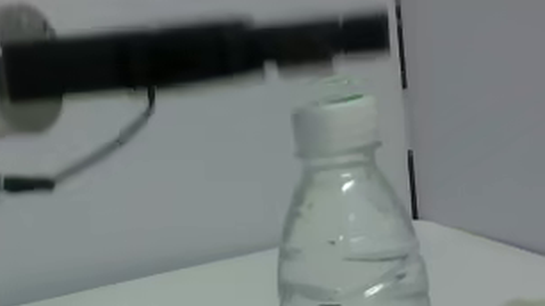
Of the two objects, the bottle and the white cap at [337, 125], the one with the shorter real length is the white cap.
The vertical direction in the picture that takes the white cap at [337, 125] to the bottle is down.
